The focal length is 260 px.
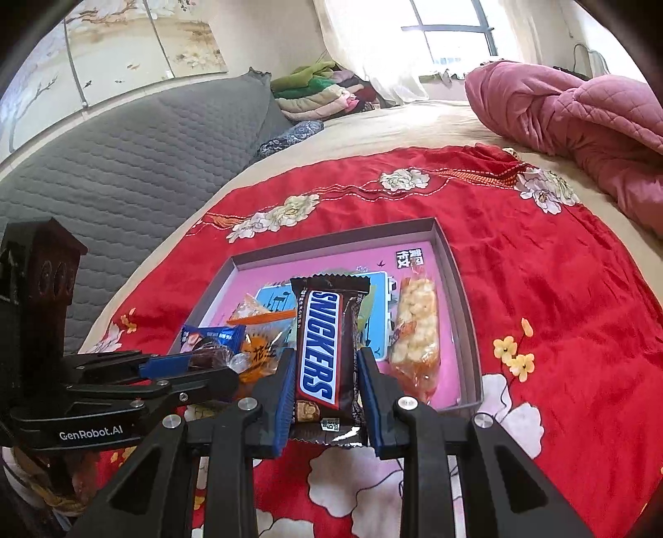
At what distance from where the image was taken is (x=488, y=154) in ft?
1.185

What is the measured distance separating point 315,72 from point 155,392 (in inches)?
81.72

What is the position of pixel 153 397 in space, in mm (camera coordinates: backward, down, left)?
(-94, 52, 84)

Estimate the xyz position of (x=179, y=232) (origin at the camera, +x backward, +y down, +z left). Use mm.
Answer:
(-690, -180, 470)

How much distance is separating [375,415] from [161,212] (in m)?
0.908

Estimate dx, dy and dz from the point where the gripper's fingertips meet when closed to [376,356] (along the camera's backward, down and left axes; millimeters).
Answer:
(-77, 19, -39)

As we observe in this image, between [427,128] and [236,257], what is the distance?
30.71 inches

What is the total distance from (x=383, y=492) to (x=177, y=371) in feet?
0.540

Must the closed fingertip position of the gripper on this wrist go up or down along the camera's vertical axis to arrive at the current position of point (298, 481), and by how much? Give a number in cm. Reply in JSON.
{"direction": "down", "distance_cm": 10.4}

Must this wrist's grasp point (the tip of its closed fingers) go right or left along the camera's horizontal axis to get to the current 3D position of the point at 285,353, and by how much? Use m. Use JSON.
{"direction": "left", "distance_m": 0.021}

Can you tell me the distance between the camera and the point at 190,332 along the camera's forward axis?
211mm

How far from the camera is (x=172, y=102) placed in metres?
0.714

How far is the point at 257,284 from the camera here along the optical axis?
343mm

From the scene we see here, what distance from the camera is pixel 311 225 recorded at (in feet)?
1.337

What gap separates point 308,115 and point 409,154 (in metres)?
1.412

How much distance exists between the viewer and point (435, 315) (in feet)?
0.528

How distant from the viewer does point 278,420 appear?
2.93 inches

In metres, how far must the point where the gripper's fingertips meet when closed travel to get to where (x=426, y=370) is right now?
0.060

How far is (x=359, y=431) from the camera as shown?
0.100m

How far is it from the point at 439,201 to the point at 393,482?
0.364 m

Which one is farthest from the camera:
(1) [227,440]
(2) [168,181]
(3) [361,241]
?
(2) [168,181]

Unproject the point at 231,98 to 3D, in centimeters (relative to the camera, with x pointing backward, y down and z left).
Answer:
(-103.2, -105.3, 53.7)

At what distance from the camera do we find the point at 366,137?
79.9cm

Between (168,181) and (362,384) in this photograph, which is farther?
(168,181)

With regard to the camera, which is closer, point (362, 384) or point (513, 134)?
point (362, 384)

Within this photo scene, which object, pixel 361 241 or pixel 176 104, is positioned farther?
pixel 176 104

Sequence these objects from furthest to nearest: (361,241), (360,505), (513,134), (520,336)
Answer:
(513,134) > (361,241) > (520,336) > (360,505)
